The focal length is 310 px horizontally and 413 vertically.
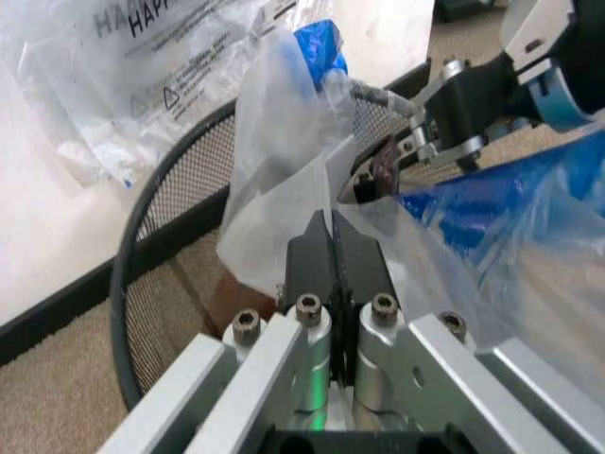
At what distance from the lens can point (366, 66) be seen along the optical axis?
601 millimetres

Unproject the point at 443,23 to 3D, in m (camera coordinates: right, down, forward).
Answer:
(0.412, -0.443, 0.876)

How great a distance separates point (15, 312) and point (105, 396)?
16.2 cm

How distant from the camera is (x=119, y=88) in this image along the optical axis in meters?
0.307

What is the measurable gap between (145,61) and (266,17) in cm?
16.8

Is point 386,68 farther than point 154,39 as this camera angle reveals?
Yes

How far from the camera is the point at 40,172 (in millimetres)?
373

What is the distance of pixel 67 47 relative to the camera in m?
0.274

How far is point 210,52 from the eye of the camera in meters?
0.369

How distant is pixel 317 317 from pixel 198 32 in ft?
1.150

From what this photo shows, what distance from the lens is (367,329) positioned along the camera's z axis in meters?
0.084

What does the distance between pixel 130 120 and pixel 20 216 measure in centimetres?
19.8

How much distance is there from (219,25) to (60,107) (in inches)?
7.21

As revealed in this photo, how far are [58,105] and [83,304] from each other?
293mm

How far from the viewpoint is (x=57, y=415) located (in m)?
0.417

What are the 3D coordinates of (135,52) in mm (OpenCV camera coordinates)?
(-168, -134, 309)

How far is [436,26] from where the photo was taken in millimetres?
875

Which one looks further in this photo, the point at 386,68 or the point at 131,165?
the point at 386,68

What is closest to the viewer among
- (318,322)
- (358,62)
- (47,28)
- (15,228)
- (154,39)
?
(318,322)

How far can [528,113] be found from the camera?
0.520 ft

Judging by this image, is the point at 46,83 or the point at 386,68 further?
the point at 386,68

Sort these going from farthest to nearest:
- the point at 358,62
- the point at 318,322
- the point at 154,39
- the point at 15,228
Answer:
the point at 358,62
the point at 15,228
the point at 154,39
the point at 318,322

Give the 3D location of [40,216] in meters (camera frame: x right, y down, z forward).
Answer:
(-0.339, -0.012, 0.394)
